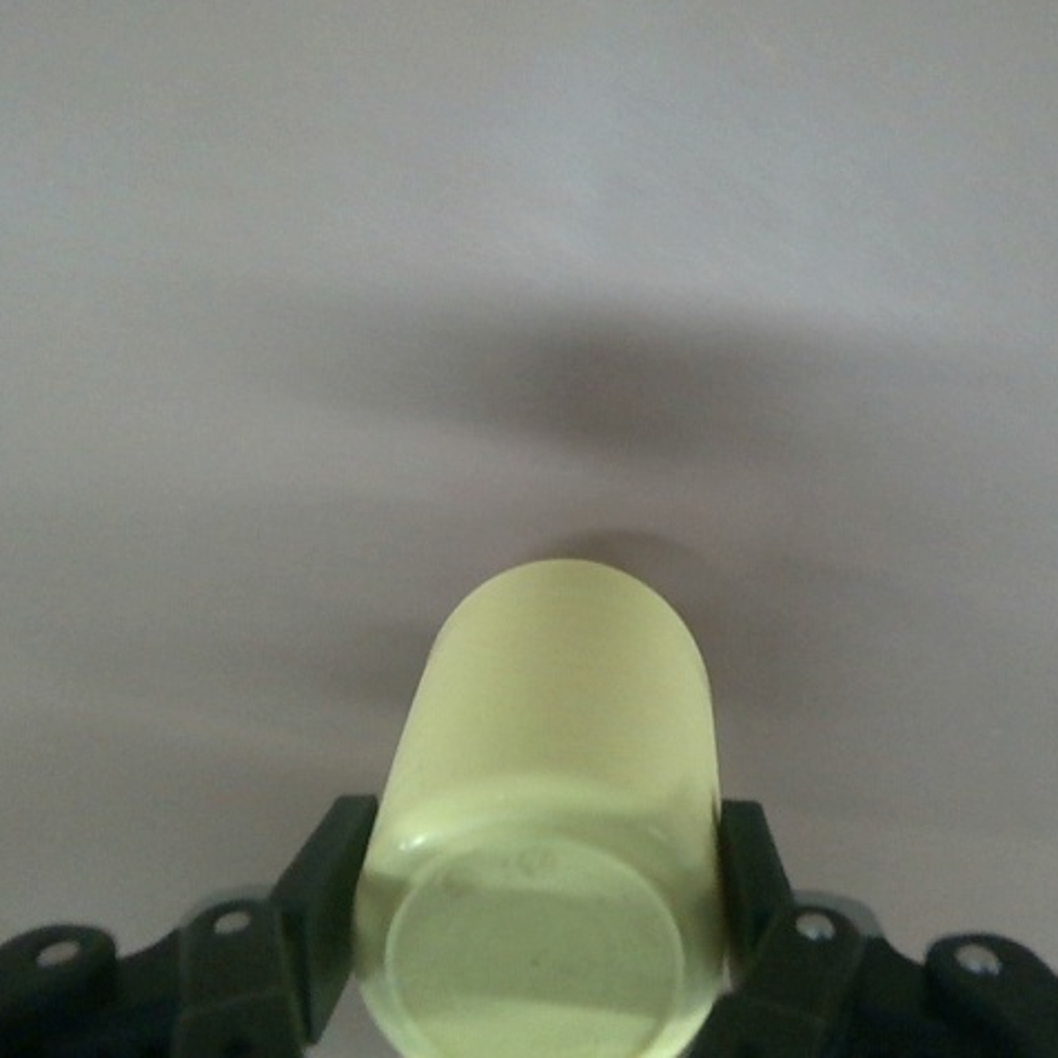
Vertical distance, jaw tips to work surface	0.101 m
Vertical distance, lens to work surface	0.245 m
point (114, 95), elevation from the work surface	0.000 m
